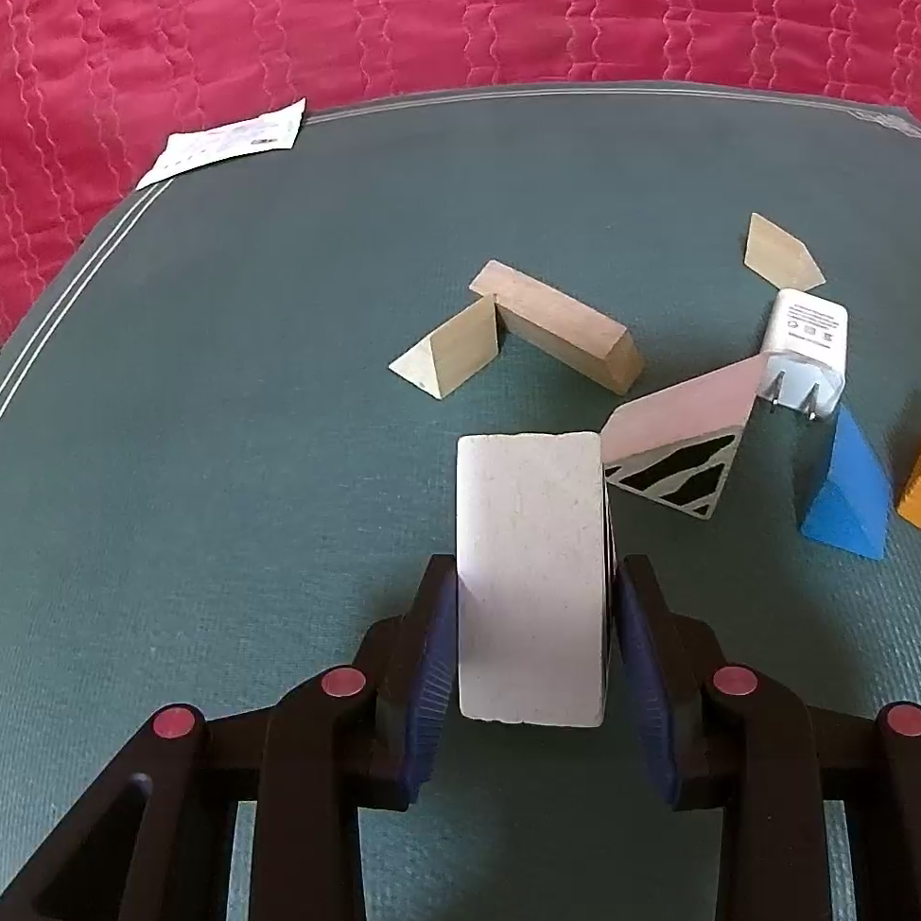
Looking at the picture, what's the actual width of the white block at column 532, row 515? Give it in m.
0.029m
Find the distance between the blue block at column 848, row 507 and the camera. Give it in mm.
138mm
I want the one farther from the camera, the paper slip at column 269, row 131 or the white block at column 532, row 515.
the paper slip
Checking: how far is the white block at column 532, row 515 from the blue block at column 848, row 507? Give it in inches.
3.4in
